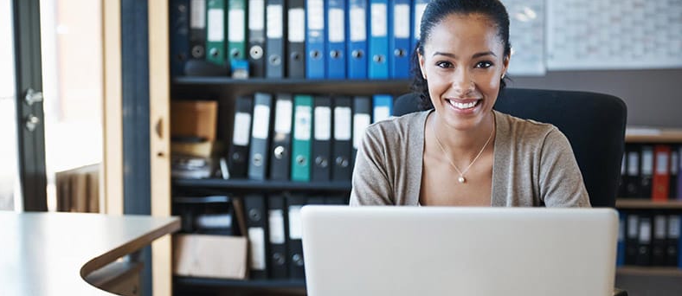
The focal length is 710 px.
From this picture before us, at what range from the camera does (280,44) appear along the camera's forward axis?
109 inches

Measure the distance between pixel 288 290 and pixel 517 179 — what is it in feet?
6.39

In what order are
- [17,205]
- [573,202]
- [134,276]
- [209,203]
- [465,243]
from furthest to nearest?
[209,203] > [17,205] > [134,276] > [573,202] > [465,243]

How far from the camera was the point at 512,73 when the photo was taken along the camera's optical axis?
2999mm

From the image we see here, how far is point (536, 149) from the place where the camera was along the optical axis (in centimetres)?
140

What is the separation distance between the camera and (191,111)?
292 cm

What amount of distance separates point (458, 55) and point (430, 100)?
21 centimetres

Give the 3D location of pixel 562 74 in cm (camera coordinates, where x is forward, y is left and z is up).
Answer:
(298, -93, 31)

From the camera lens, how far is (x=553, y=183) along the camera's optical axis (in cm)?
137

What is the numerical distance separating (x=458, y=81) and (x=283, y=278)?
1740mm

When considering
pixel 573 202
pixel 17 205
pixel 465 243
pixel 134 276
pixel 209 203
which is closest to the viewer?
pixel 465 243

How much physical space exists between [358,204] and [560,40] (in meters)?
1.91

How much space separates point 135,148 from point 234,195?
1.52 feet

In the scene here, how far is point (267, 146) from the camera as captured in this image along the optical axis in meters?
2.82

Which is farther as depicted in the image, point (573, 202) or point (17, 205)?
point (17, 205)

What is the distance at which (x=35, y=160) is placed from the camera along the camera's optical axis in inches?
98.8

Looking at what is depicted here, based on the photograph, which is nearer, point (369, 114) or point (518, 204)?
point (518, 204)

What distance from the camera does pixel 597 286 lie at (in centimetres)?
75

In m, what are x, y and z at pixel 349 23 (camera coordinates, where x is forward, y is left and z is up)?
(2.73, -0.03, 0.47)

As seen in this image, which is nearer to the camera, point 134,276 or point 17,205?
point 134,276

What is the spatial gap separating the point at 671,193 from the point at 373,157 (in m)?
1.75

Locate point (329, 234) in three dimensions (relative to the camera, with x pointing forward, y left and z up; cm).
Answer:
(79, 1, -10)

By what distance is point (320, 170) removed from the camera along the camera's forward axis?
2787mm
